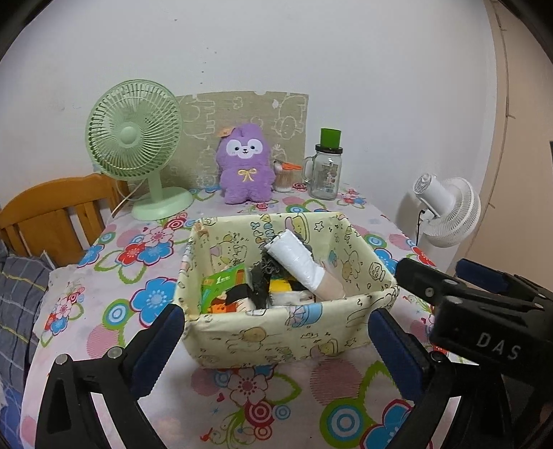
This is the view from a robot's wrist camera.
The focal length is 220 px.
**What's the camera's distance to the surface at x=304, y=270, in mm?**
215

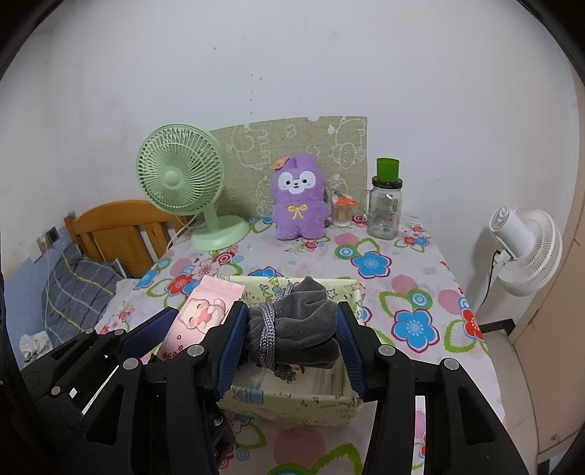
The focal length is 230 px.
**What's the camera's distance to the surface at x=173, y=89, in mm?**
481

